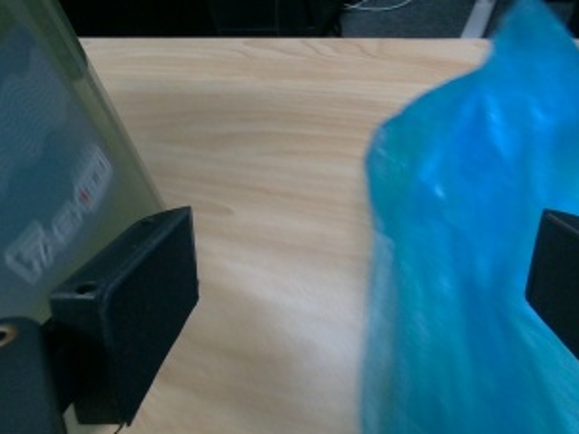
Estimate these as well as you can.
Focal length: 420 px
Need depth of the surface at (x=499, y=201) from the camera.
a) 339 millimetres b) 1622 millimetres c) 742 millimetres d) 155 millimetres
d
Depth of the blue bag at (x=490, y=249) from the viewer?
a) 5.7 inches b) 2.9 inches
a
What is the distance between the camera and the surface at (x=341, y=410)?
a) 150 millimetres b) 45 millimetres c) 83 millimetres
a
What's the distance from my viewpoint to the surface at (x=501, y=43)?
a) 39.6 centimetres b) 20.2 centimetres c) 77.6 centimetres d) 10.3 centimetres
b
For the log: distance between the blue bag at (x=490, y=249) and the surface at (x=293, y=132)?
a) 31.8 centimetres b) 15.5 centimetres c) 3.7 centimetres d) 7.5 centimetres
b
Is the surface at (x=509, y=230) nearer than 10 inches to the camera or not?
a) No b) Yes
b
